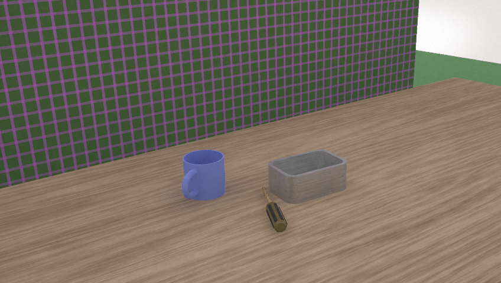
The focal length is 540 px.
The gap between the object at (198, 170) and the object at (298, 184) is 0.075 m.
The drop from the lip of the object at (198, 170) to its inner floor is 0.061 m.
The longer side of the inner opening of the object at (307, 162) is 0.111 m.
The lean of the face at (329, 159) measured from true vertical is 0°.
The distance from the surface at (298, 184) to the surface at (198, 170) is 0.164 m.
